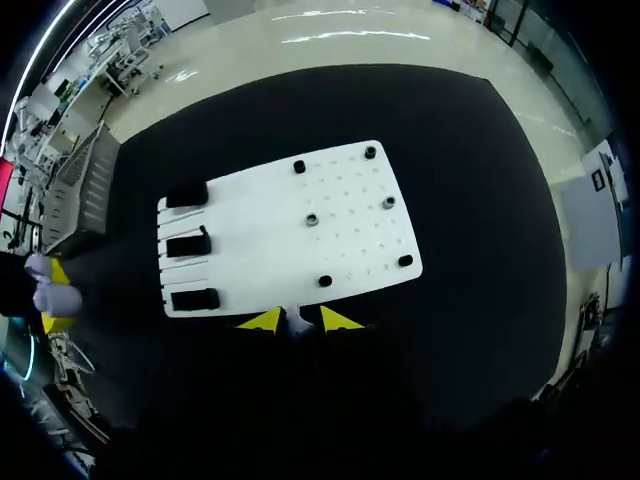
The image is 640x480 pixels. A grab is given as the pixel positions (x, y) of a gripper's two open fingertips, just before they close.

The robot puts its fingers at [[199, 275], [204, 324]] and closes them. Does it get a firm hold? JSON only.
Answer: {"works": true}

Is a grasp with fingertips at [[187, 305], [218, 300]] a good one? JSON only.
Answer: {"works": false, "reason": "too_narrow"}

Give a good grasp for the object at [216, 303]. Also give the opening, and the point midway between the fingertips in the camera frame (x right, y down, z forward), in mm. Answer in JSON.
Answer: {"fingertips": [[198, 280], [205, 319]], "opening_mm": 43, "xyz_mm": [-115, 72, 200]}

